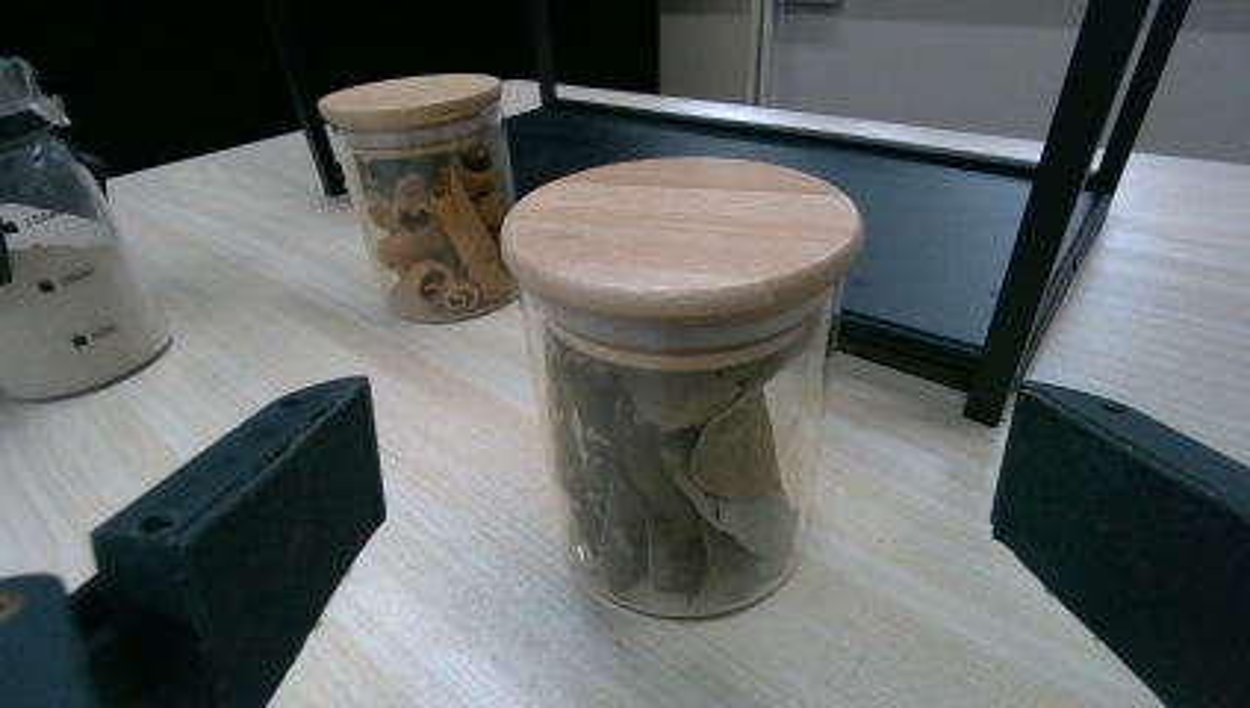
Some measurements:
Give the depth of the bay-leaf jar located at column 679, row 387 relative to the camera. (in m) 0.111 m
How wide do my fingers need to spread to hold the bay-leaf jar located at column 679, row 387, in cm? 5.7 cm
